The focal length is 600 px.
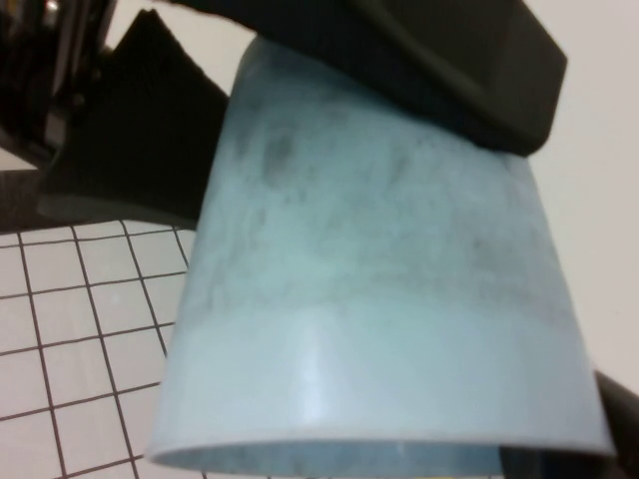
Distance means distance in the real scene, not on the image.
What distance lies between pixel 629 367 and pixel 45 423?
0.485 metres

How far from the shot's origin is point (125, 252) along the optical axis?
1.679 feet

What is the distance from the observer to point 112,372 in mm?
433

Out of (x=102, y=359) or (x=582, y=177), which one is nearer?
(x=102, y=359)

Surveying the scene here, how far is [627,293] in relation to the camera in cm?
54.0

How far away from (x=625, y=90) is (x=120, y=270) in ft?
1.442

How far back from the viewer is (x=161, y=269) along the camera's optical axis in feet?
1.671

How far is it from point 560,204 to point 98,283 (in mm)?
423

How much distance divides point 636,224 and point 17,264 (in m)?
0.510

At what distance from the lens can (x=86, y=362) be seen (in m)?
0.433

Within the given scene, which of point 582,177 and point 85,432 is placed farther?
point 582,177

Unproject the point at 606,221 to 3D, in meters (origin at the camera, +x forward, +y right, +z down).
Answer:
(0.542, 0.263, -0.023)

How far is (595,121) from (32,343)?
48.9 cm

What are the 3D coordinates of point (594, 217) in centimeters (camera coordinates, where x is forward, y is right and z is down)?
(55.1, 25.7, -2.7)

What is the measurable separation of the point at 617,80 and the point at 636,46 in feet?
0.115

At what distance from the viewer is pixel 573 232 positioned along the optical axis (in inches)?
22.52

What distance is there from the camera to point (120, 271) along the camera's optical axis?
1.627 feet

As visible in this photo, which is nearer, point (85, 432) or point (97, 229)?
point (85, 432)

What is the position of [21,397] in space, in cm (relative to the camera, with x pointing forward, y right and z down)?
(40.4, -19.2, 10.1)

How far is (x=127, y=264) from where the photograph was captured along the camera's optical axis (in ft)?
1.650

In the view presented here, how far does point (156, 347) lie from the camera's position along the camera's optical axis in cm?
45.6
